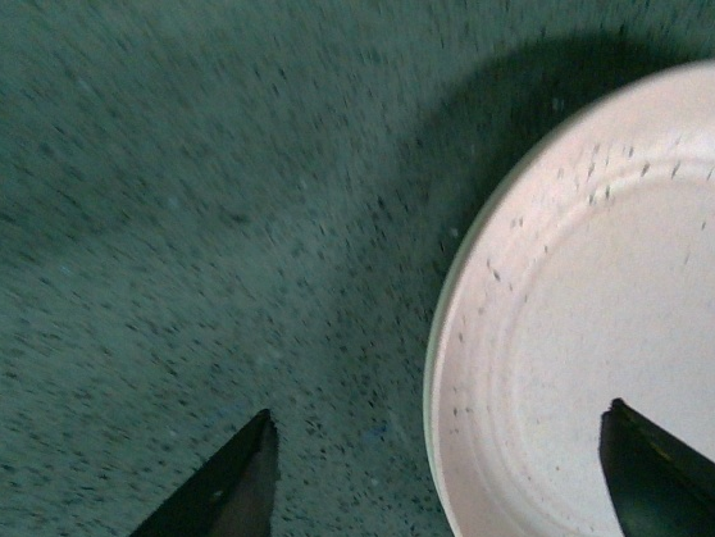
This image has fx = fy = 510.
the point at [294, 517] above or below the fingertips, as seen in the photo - Below
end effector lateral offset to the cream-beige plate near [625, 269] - Right by 8.8 centimeters
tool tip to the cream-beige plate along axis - 11.1 centimeters
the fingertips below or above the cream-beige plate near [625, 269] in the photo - Below
